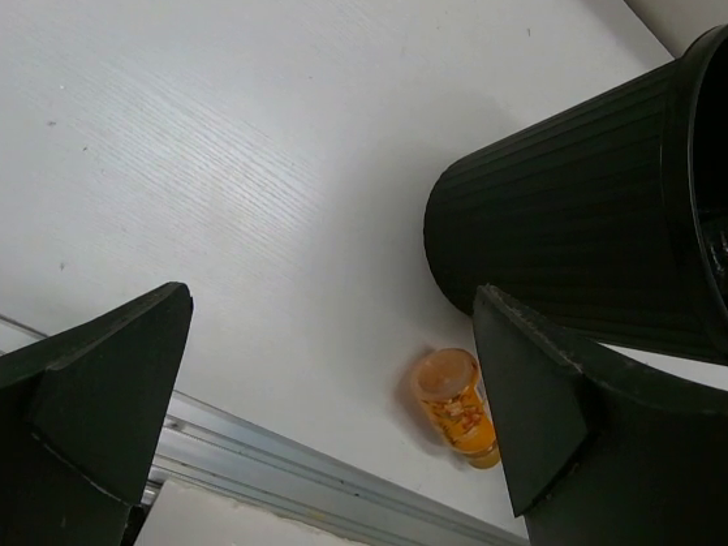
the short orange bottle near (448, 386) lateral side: right
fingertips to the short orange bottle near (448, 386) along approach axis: 3.9 in
